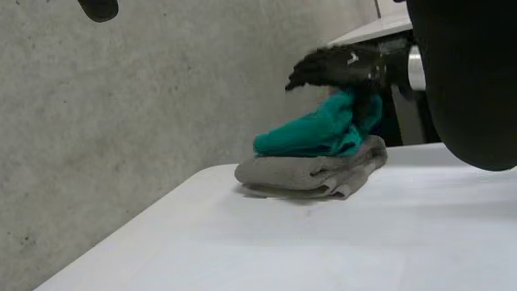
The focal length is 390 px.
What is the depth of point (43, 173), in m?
0.652
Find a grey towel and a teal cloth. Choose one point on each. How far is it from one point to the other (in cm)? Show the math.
Grey towel: at (285, 177), depth ≈ 62.1 cm
Teal cloth: at (327, 132), depth ≈ 59.0 cm
Gap in the image plane ≈ 9.5 cm
Depth gap = 62.1 - 59.0 = 3.1 cm
Straight-line distance = √(gap in the image plane² + depth gap²) = √(9.5² + 3.1²) = 10.0 cm
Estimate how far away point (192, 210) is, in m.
0.725
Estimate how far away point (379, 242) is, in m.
0.460
